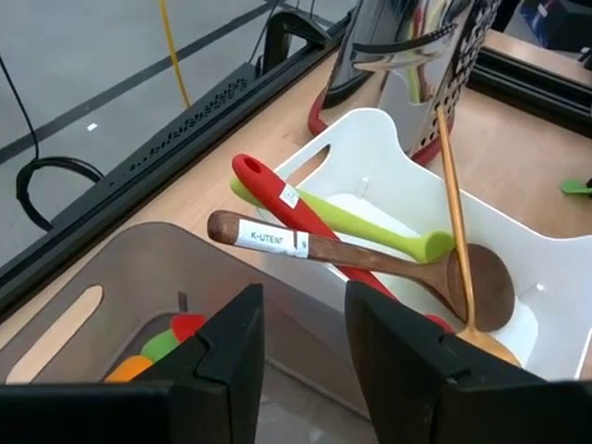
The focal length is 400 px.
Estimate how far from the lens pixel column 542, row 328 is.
280 mm, roughly.

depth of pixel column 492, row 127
About 440 mm.

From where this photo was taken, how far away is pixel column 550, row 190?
It's about 389 mm away.

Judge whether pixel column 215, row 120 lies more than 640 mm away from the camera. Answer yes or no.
no

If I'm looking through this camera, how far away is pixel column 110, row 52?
Pixel column 110, row 52 sits about 1897 mm away.

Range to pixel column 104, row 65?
The camera is 1818 mm from pixel column 104, row 65.

